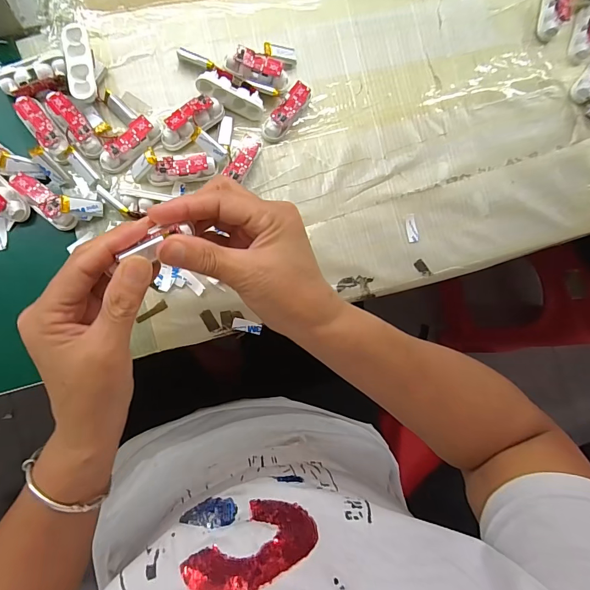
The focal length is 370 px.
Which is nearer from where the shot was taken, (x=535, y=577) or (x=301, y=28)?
(x=535, y=577)

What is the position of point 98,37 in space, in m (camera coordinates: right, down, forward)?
(-0.175, -0.229, 0.305)

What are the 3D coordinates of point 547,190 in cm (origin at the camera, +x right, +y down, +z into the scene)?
(25.4, -10.8, 41.5)

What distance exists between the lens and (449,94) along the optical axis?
1.287 feet

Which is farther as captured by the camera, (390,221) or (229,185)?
(390,221)

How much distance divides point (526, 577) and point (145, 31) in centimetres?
48.1

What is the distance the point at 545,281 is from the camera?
87.9cm

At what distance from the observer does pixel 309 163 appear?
13.89 inches

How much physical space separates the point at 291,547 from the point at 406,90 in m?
0.407

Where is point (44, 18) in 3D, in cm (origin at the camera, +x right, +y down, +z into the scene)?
(-22.1, -24.3, 29.6)

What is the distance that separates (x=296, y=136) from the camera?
35.2 cm

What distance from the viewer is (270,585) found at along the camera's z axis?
0.225 metres

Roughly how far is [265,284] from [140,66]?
25.1cm

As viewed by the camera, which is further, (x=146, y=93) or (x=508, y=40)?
(x=508, y=40)

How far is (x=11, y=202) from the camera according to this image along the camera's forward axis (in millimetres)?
272

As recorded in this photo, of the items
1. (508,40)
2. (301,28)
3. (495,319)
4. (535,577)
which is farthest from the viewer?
(495,319)

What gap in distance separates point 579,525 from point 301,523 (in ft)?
0.537

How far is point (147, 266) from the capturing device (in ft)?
0.676

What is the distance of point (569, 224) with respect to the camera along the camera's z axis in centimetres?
41.9

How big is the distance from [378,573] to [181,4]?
46.9cm

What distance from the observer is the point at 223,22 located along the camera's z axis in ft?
1.107

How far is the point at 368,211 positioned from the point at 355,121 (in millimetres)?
89

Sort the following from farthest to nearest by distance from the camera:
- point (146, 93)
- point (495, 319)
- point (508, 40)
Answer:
point (495, 319) → point (508, 40) → point (146, 93)
